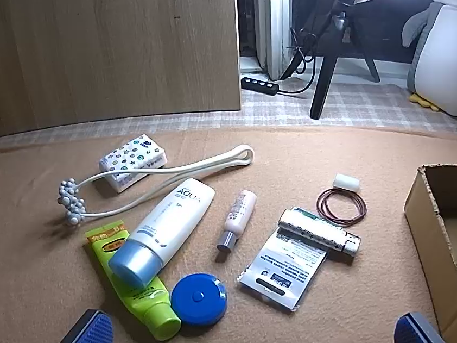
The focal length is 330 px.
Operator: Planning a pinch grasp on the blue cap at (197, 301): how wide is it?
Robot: 0.050 m
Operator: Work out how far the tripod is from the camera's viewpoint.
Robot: 0.416 m
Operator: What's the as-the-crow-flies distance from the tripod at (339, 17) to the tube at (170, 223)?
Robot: 0.375 m
